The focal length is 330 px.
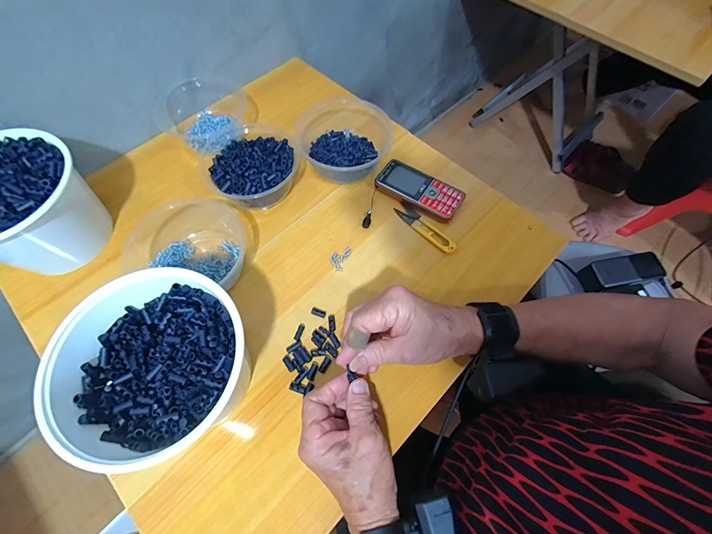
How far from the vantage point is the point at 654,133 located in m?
1.293

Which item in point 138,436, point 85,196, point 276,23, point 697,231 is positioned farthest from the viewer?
point 697,231

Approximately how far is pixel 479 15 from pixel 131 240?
1407 millimetres

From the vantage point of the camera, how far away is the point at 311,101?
60.3 cm

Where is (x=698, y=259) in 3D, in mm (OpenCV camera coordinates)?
(1028, -23, 990)

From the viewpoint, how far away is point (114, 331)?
329 mm

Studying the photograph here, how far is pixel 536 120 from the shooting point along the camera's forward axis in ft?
4.300

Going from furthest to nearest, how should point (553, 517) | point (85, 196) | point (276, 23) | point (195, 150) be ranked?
point (276, 23), point (195, 150), point (85, 196), point (553, 517)

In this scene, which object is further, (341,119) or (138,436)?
(341,119)

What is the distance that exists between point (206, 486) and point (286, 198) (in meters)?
0.373

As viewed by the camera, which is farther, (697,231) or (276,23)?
(697,231)

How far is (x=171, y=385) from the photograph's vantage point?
304mm

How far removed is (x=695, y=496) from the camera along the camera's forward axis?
0.194m

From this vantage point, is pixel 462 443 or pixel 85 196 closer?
pixel 462 443

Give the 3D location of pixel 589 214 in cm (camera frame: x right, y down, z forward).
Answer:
(72.5, -16.3, 102.1)

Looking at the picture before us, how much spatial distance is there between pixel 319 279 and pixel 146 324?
0.201 meters

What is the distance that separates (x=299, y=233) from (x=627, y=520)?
42.1 cm

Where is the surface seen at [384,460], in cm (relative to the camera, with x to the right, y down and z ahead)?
(2.5, 16.9, 28.7)

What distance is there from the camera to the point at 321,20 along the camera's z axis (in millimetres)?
647

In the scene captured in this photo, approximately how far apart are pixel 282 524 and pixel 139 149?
576mm

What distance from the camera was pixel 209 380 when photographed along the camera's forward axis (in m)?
0.309

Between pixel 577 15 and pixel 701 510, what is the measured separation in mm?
1082

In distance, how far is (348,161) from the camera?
513mm
